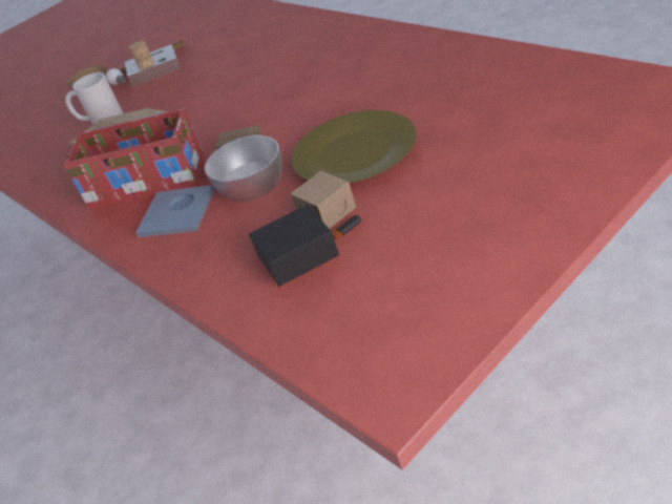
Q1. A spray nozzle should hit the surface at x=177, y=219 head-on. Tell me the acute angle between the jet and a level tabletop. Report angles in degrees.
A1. 90 degrees

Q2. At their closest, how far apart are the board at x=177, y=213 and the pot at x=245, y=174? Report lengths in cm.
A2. 1.1 centimeters

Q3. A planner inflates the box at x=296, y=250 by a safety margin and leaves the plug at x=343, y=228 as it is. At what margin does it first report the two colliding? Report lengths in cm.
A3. 0.8 centimeters

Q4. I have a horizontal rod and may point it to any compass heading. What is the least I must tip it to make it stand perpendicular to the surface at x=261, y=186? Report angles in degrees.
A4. 15 degrees

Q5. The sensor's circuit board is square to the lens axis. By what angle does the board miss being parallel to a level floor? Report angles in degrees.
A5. 51 degrees

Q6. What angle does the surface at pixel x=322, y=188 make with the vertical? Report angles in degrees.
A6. 90 degrees

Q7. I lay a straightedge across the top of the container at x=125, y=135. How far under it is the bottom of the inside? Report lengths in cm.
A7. 9.2 centimeters

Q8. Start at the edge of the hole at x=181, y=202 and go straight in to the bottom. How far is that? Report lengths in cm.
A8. 0.9 centimeters

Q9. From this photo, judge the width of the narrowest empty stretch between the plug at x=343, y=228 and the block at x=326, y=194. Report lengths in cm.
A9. 1.7 centimeters

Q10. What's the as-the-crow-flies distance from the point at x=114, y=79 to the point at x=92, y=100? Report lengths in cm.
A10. 21.4 centimeters

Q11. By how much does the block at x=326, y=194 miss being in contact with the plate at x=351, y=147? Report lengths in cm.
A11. 0.8 centimeters

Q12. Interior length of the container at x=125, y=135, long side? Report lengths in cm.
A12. 19.3 centimeters

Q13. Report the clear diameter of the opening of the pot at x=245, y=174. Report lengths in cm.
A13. 12.4 centimeters

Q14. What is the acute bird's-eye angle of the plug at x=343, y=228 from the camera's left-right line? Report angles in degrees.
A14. 42 degrees

